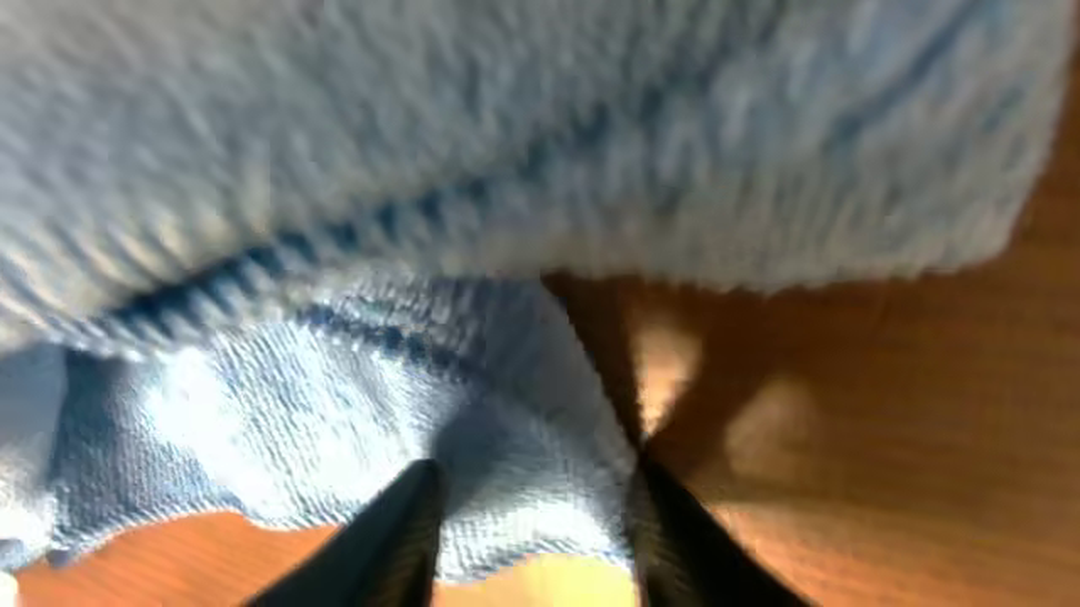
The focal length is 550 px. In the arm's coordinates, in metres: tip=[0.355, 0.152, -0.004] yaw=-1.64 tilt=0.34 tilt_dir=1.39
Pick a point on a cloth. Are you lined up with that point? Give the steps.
Cloth: at (275, 154)
Going straight down, the gripper lands at: (535, 499)
Error right in the image ≈ -0.038 m
Error up in the image ≈ 0.058 m
Image right, in the arm's axes = (cos(yaw), sin(yaw)) = (cos(-1.64), sin(-1.64)) = (-0.069, -0.998)
Image up, in the arm's axes = (-sin(yaw), cos(yaw)) = (0.998, -0.069)
Move = error right × image right + error up × image up = -0.038 × (-0.069, -0.998) + 0.058 × (0.998, -0.069) = (0.061, 0.034) m
Goal = tip + move = (0.355, 0.152) + (0.061, 0.034) = (0.416, 0.186) m
Length of the move = √(0.061² + 0.034²) = 0.070 m
Lined up (within 0.02 m)? 0.070 ≥ 0.02, so no
